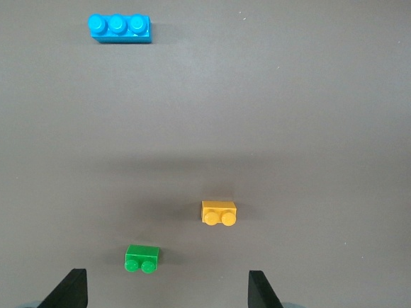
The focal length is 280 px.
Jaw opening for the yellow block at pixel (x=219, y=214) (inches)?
Approx. 2.5 in
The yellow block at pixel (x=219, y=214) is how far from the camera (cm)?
Approx. 51.1 cm
